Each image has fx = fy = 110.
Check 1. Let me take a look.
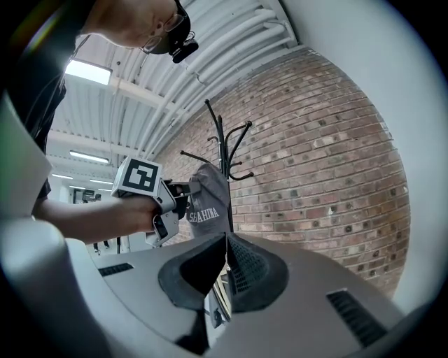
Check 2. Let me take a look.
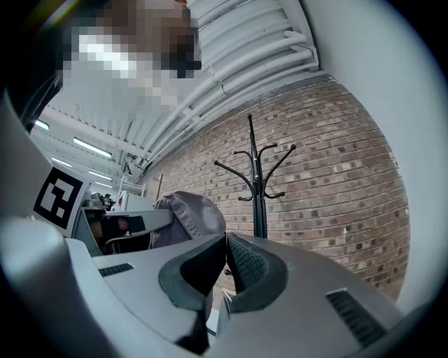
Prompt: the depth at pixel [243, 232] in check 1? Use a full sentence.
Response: The camera depth at pixel [243, 232] in check 1 is 26.1 in.

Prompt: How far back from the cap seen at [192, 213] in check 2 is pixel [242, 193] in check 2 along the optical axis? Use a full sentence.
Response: Pixel [242, 193] in check 2 sits deeper in the scene than the cap seen at [192, 213] in check 2, by 24.9 in.

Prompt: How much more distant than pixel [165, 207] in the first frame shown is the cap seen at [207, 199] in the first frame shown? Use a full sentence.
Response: Relative to the camera, the cap seen at [207, 199] in the first frame shown is deeper than pixel [165, 207] in the first frame shown by 4.6 in.

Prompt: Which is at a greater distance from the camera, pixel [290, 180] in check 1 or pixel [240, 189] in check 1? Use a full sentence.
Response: Comparing pixel [240, 189] in check 1 and pixel [290, 180] in check 1, the more distant object is pixel [240, 189] in check 1.

